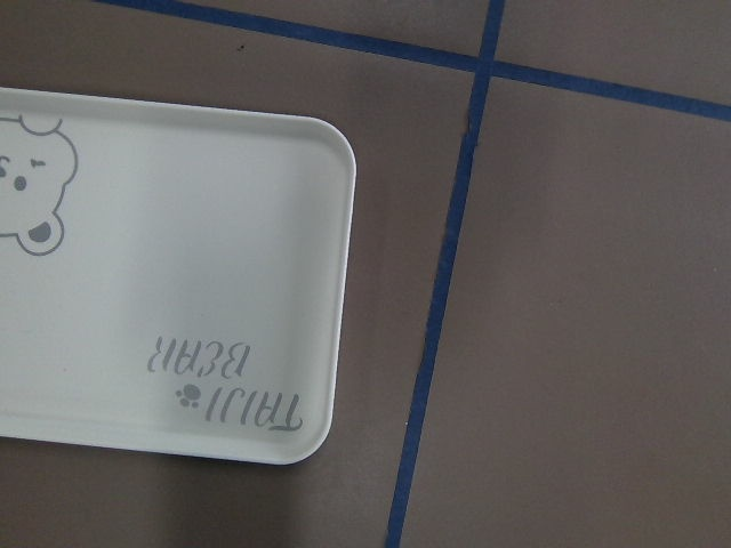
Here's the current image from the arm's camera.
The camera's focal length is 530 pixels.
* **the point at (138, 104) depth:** 13.4 inches.
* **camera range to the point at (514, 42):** 13.6 inches.
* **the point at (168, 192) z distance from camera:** 13.6 inches.
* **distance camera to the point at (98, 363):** 13.7 inches.
